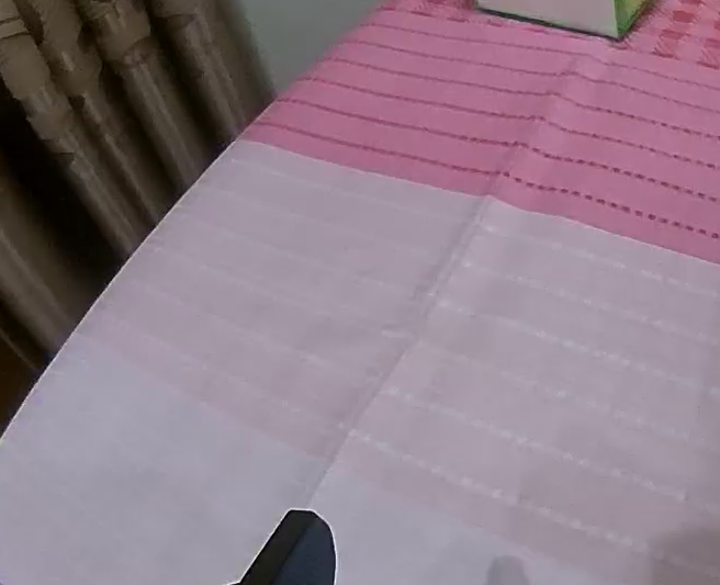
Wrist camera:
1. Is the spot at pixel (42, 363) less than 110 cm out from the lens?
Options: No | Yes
Yes
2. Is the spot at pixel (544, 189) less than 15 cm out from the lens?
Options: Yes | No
No
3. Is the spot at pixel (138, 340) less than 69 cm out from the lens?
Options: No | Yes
Yes
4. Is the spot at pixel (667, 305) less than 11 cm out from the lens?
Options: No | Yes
No
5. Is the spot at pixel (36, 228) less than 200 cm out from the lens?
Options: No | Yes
Yes
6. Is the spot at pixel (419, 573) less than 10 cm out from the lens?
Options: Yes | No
No
